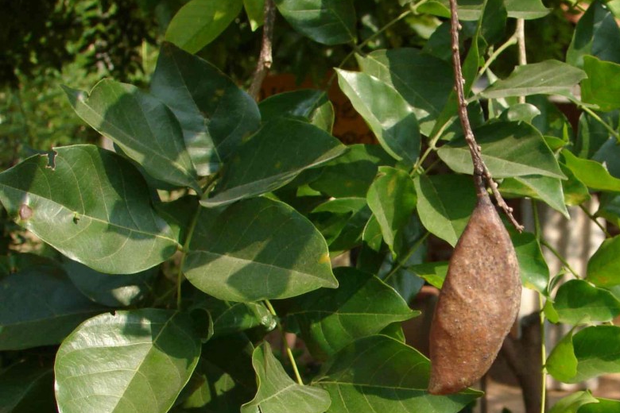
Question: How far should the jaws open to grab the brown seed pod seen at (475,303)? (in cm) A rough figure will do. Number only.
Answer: 3

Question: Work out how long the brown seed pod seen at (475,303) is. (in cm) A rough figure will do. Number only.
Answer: 7

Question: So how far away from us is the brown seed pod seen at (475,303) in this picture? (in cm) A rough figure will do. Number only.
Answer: 50

